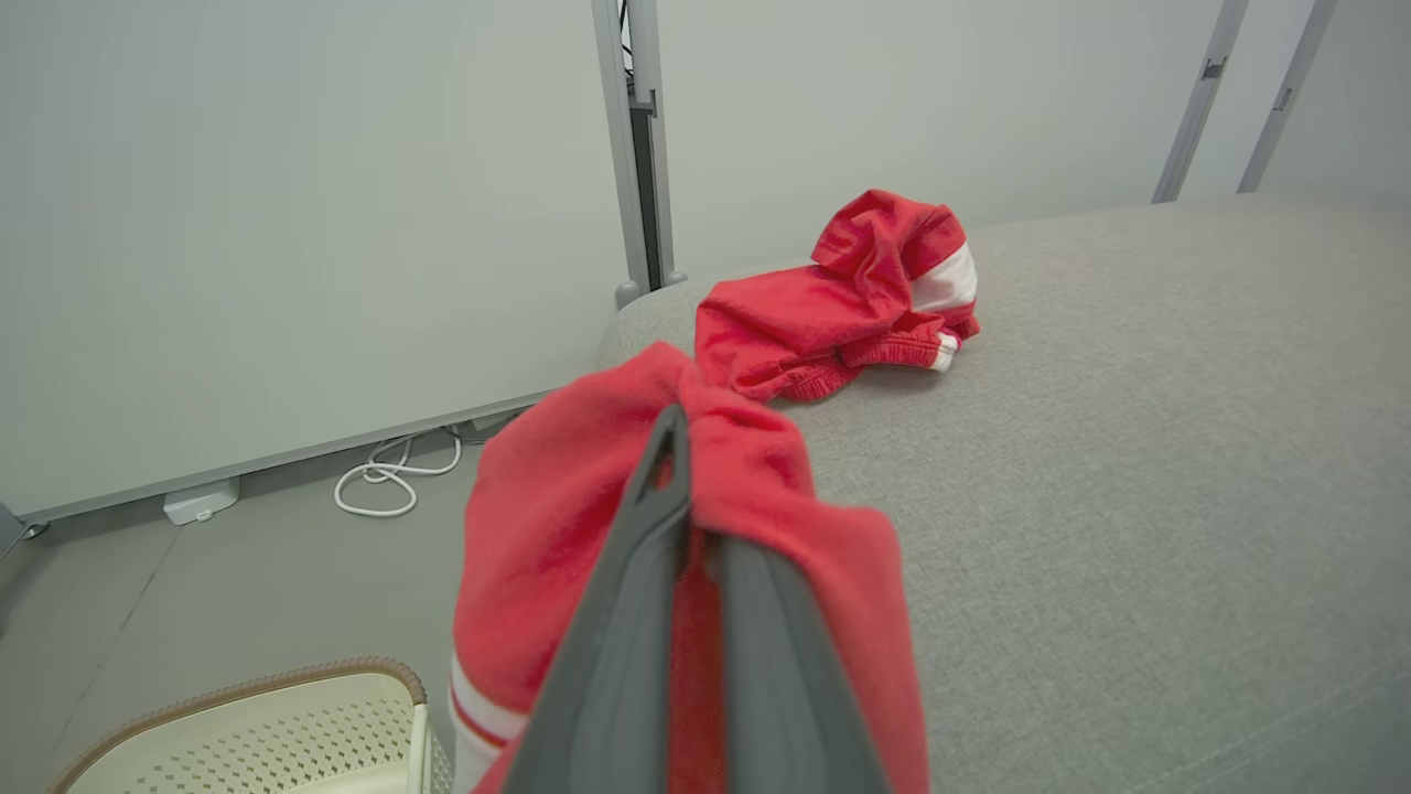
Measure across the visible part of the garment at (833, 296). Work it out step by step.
Physical span ≈ 18.7 cm
Edge pixels: (696, 326), (974, 266)
Apparent span = √((974 - 696)² + (326 - 266)²) = 284 px
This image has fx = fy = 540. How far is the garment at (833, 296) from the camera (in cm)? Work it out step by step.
Distance from the camera = focal length · physical span / apparent span = 540 · 18.7 / 284 = 35.6 cm
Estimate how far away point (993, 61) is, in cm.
81.2
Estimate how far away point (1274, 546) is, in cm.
24.7
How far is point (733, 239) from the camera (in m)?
0.85
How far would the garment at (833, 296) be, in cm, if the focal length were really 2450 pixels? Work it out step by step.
Distance from the camera = focal length · physical span / apparent span = 2450 · 18.7 / 284 = 161.3 cm
